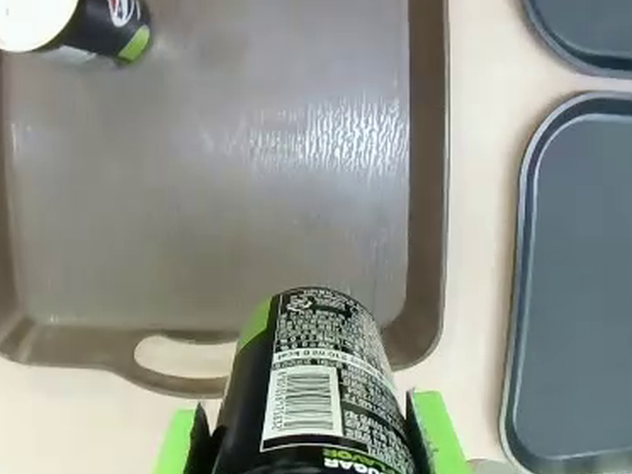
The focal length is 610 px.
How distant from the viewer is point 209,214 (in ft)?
1.19

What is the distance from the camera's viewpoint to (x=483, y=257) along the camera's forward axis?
375mm

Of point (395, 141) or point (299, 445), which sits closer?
point (299, 445)

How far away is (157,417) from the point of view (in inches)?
15.30

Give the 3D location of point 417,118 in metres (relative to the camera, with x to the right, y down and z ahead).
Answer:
(0.060, -0.070, 0.353)

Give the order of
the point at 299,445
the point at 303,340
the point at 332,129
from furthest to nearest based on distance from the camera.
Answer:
1. the point at 332,129
2. the point at 303,340
3. the point at 299,445

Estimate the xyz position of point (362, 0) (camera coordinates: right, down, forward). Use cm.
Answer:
(2.8, -13.8, 34.0)

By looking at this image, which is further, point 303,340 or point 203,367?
point 203,367

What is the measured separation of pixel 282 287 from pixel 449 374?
124 millimetres

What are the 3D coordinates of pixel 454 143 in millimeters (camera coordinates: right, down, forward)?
(84, -57, 361)

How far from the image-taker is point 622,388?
395 millimetres

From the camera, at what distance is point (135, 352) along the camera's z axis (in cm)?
36.6

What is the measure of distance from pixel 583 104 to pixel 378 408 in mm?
302

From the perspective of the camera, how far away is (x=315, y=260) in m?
0.37

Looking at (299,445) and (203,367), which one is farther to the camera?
(203,367)

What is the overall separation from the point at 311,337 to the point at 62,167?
0.26m

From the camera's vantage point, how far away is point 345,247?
0.37 metres

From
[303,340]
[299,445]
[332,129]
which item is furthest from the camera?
[332,129]

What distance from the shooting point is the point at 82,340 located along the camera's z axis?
365 mm

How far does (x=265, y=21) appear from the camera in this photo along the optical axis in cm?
34.0

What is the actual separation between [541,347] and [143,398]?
0.875ft

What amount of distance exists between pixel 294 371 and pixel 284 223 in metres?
0.23

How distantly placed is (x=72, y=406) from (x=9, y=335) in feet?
0.22
